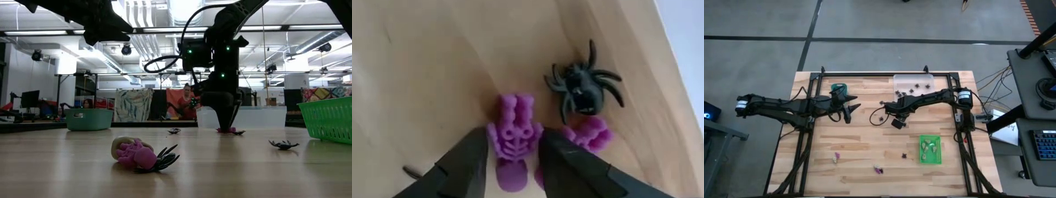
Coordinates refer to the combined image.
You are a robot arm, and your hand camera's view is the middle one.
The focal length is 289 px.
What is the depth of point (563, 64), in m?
0.107
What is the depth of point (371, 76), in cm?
9.4
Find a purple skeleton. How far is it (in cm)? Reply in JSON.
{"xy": [514, 141], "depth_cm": 10.2}
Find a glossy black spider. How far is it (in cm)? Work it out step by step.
Position in the image: (582, 89)
Edge pixels: (559, 94), (610, 71)
Size in pixels = sqrt((610 - 559)**2 + (94 - 71)**2) = 56 px
Actual size ~ 2.1 cm
Distance from the camera = focal length * actual size / size in pixels = 289 * 2.1 / 56 = 10.8 cm
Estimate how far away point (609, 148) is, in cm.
12.0
